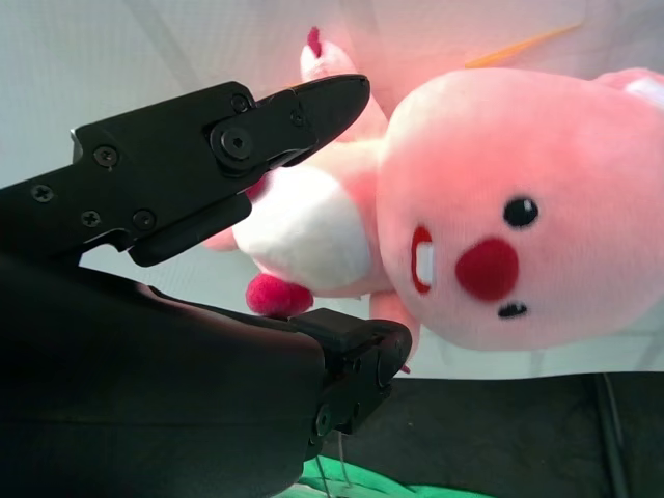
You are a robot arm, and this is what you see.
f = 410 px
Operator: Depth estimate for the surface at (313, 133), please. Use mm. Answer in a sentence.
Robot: The depth of the surface at (313, 133) is 99 millimeters.
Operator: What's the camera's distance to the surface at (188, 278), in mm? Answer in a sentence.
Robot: In this image, the depth of the surface at (188, 278) is roughly 350 millimeters.
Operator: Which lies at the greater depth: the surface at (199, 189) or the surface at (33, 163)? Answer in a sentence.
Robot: In this photo, of the surface at (199, 189) and the surface at (33, 163), the more distant one is the surface at (33, 163).
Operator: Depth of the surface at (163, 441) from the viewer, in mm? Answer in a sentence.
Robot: The scene depth at the surface at (163, 441) is 61 millimeters.
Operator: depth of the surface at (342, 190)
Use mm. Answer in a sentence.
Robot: Judging by eye, the surface at (342, 190) is 141 millimeters from the camera.
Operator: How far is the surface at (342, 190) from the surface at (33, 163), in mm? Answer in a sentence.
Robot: The vector from the surface at (342, 190) to the surface at (33, 163) has a length of 223 millimeters.
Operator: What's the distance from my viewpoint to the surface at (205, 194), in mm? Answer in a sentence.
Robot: The surface at (205, 194) has a depth from the camera of 81 millimeters.
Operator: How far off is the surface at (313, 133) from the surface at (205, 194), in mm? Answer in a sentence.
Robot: Taking depth into account, the surface at (205, 194) and the surface at (313, 133) are 32 millimeters apart.
